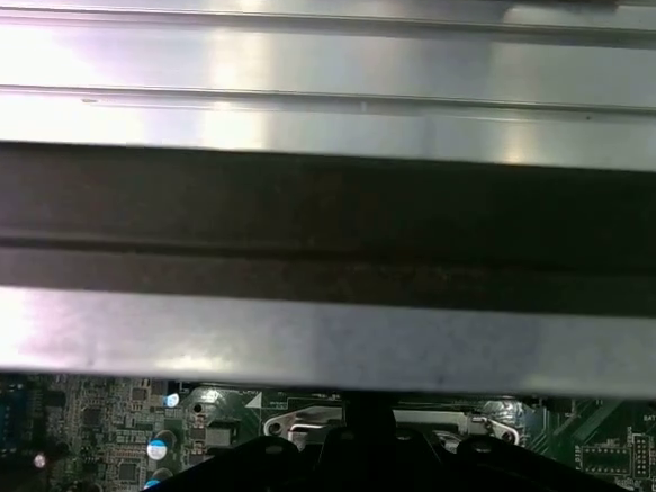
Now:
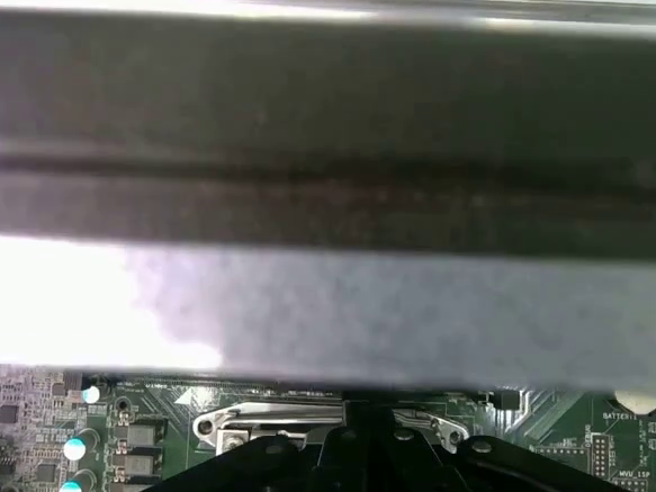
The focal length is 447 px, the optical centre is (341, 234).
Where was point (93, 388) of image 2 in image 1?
[175, 394]
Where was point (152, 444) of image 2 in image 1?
[227, 444]
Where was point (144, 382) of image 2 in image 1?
[217, 387]
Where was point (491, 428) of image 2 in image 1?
[538, 429]
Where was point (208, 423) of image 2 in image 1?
[277, 426]
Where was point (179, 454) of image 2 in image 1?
hidden
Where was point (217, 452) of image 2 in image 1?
hidden
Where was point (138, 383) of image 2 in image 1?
[212, 388]
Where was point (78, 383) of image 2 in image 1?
[163, 389]
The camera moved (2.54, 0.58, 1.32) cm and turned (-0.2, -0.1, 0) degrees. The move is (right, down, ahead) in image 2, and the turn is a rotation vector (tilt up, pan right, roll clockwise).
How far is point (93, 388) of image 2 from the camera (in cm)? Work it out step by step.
In image 1: (175, 394)
Lens distortion: small
Corrected for the turn = (175, 394) rotated by (0.2, 0.1, 0) degrees = (176, 392)
Disparity in x = 176 − 93 = 83 px
Pixels from centre = 176 − 341 = -165 px
Depth = (focal length × move right − pixels from centre × move ahead) / disparity = (447 × 2.54 − (-165) × 1.32) / 83 = (1135.38 − (-217.8)) / 83 = 1353.18 / 83 = 16.3 cm
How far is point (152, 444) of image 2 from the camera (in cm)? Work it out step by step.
In image 1: (227, 444)
Lens distortion: small
Corrected for the turn = (227, 444) rotated by (0.2, 0.1, 0) degrees = (228, 442)
Disparity in x = 228 − 152 = 76 px
Pixels from centre = 228 − 341 = -113 px
Depth = (focal length × move right − pixels from centre × move ahead) / disparity = (447 × 2.54 − (-113) × 1.32) / 76 = (1135.38 − (-149.16)) / 76 = 1284.54 / 76 = 16.9 cm
